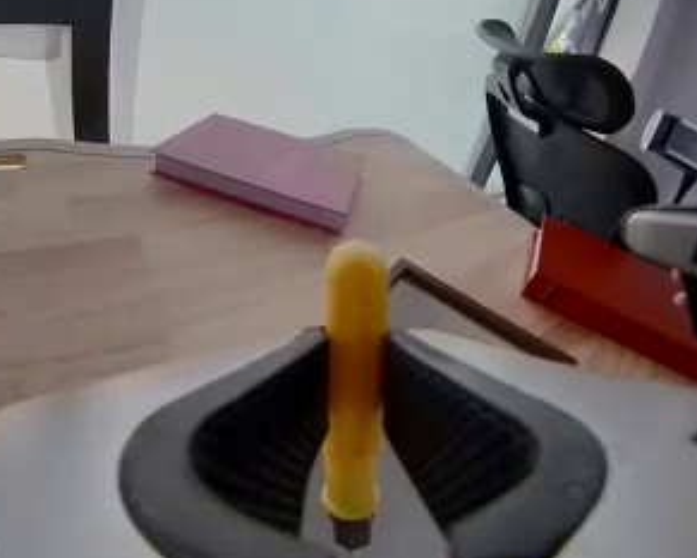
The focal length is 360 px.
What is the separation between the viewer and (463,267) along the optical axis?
1.348ft

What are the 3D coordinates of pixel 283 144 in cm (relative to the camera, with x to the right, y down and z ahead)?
(-8.9, -17.7, 46.0)

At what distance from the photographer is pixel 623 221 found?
0.592 feet

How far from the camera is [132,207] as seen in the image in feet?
1.12

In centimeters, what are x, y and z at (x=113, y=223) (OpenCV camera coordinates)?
(-22.7, -4.1, 31.7)

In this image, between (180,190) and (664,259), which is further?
(180,190)

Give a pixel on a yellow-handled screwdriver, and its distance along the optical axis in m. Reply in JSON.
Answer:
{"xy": [355, 372], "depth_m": 0.114}

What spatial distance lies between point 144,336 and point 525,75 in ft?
2.11

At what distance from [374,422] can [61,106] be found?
0.83 m

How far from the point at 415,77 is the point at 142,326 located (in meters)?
1.22

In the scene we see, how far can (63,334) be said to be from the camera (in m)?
0.23

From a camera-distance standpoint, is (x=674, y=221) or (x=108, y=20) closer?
(x=674, y=221)

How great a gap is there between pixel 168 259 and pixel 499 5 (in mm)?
1529

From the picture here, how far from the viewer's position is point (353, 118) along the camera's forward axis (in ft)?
3.63

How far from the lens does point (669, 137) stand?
1579 mm

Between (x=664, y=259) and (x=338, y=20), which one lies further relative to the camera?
(x=338, y=20)

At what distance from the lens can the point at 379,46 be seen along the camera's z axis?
0.95 meters

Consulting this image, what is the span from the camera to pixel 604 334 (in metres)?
0.36
